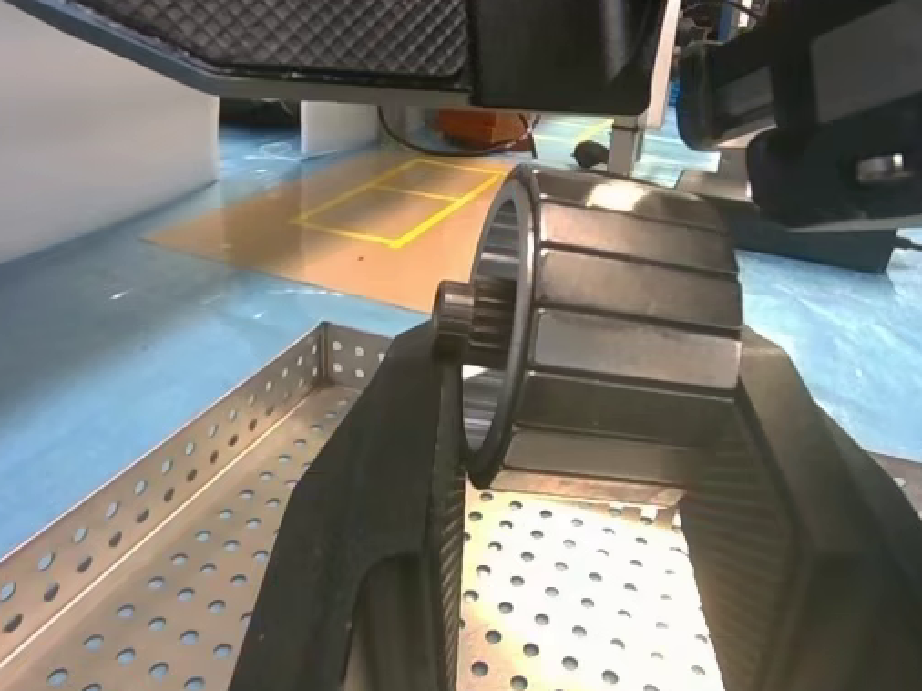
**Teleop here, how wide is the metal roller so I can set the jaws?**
3.5cm

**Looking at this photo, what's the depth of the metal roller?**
7.0cm

